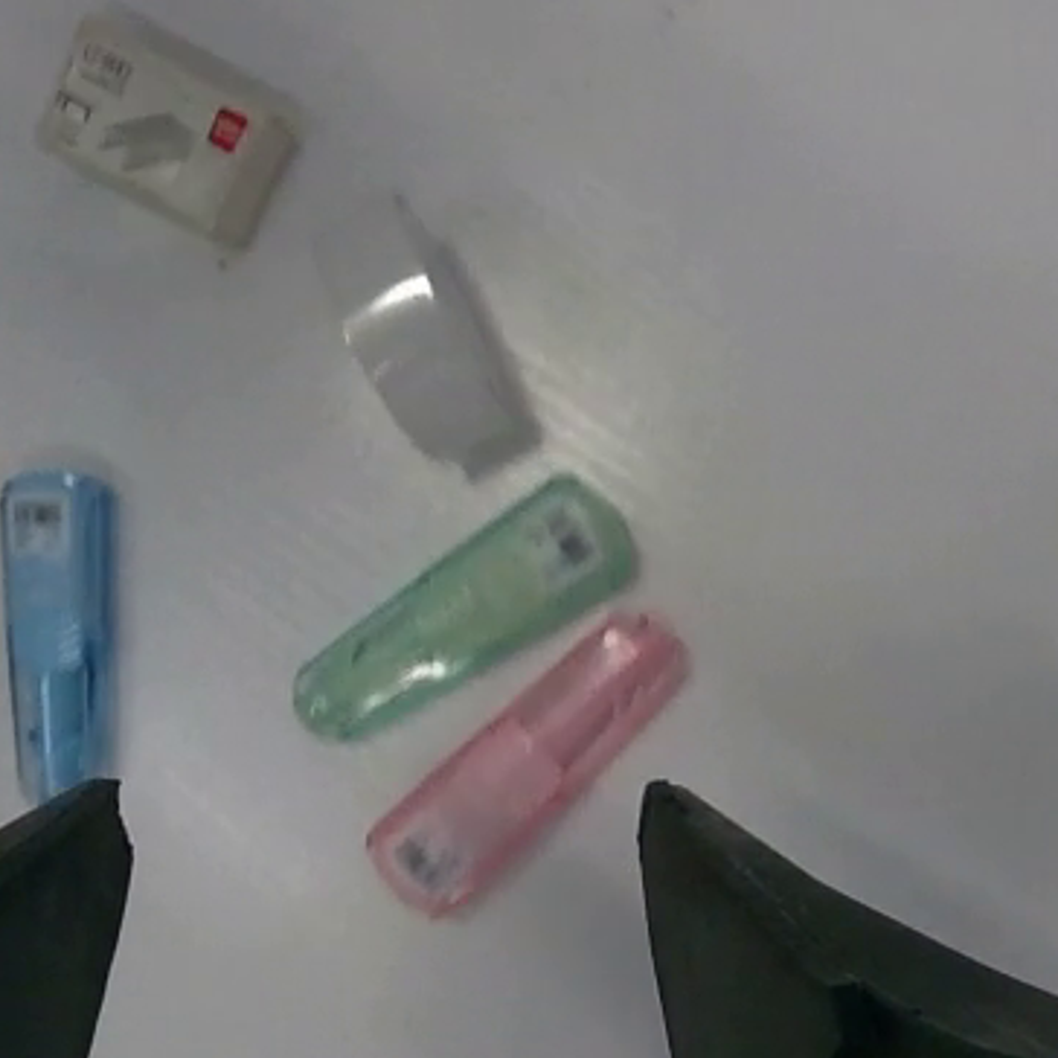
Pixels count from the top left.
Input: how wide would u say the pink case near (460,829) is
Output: It's about 2.4 cm across.
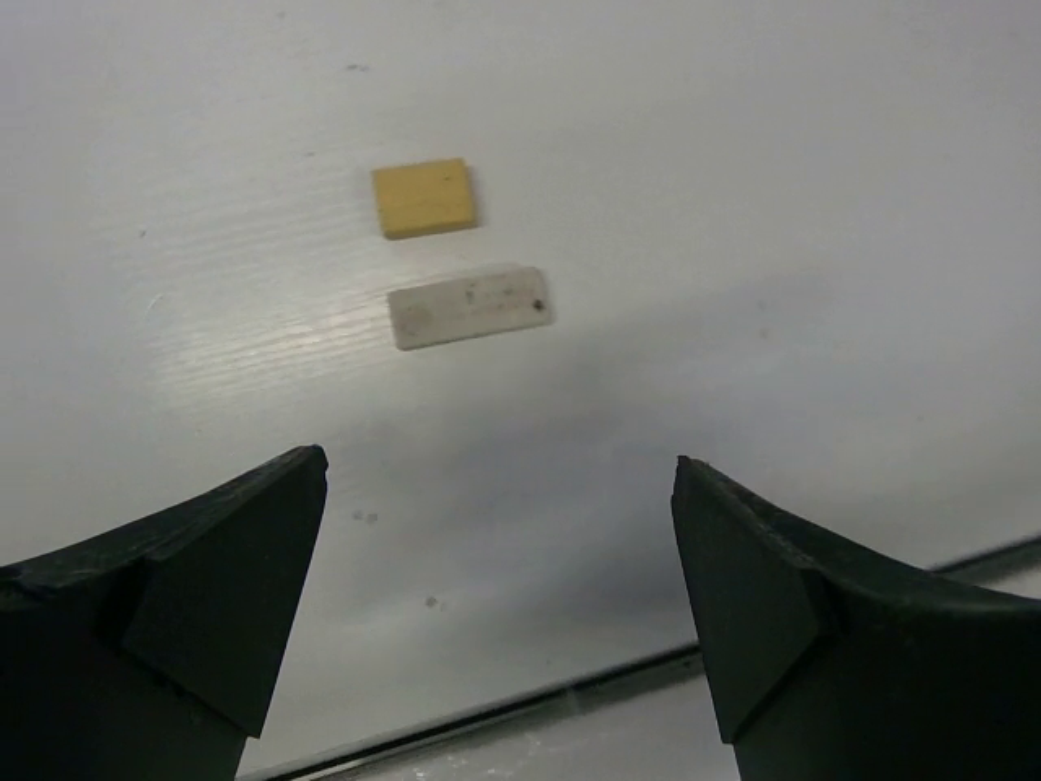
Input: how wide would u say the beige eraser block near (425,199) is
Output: It's about 3.2 cm across.
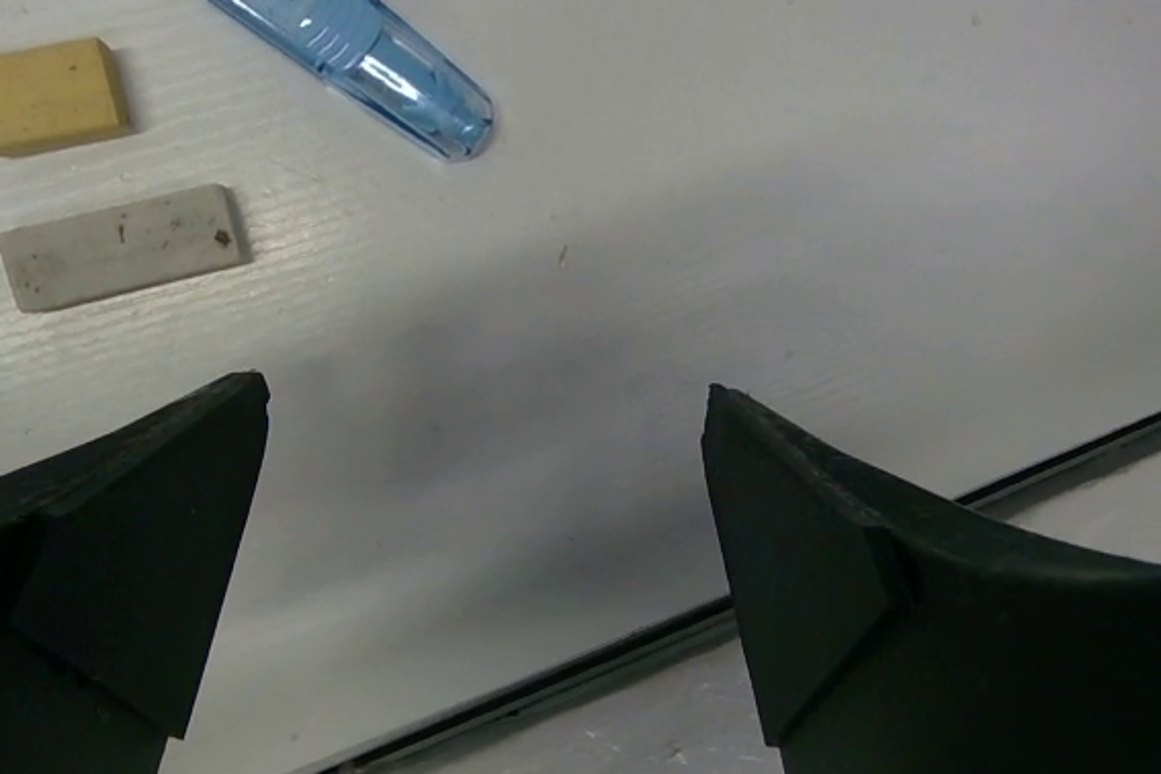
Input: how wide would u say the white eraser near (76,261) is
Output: It's about 2.0 cm across.
